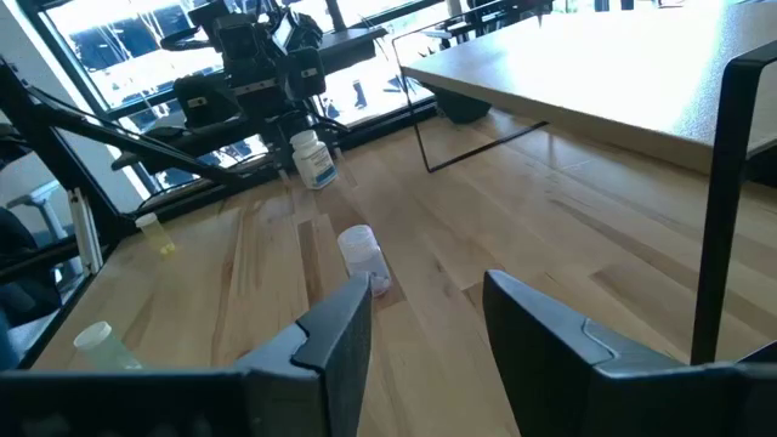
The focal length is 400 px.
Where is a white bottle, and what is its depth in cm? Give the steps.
Pixel: (311, 157)
Edge pixels: (300, 132), (324, 185)
Size in the image = √((324 − 300)² + (185 − 132)²) = 58 px
Physical size ≈ 8.8 cm
Depth = focal length × physical size / size in the image = 400 × 8.8 / 58 = 60.7 cm
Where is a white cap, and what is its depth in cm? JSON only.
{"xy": [92, 335], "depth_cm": 32.9}
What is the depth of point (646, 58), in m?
0.255
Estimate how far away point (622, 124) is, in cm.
18.7
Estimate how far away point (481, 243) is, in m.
0.385
